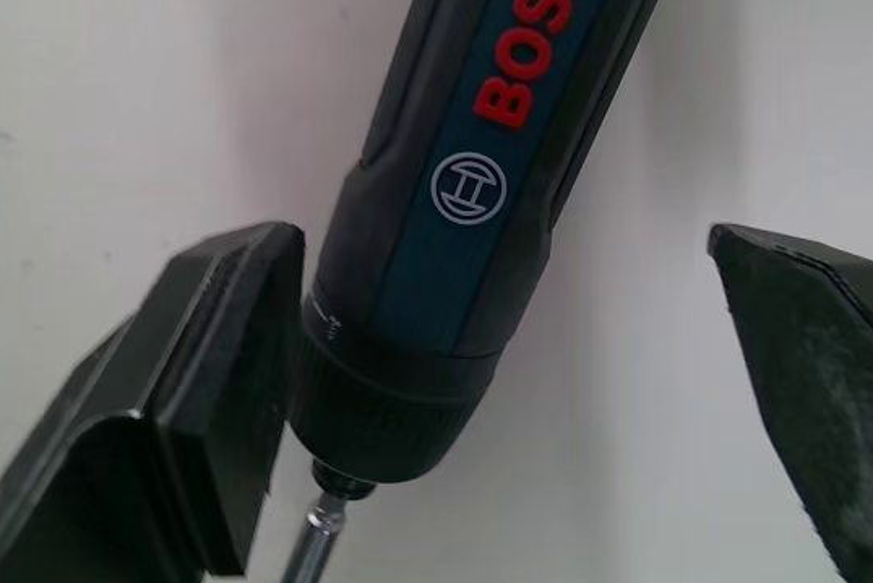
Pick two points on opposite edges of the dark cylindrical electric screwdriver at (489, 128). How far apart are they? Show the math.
Real size ≈ 3.3 cm
Endpoints: (386, 80), (579, 170)
Apparent size = √((579 − 386)² + (170 − 80)²) = 213 px
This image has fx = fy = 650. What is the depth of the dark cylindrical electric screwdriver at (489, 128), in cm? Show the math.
Depth = focal length × real size / apparent size = 650 × 3.3 / 213 = 10.1 cm
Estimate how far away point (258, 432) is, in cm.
7.5
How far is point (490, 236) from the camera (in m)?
0.100
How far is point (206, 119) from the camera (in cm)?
13.6
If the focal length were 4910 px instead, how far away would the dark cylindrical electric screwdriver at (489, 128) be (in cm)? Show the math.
Depth = focal length × real size / apparent size = 4910 × 3.3 / 213 = 76.1 cm
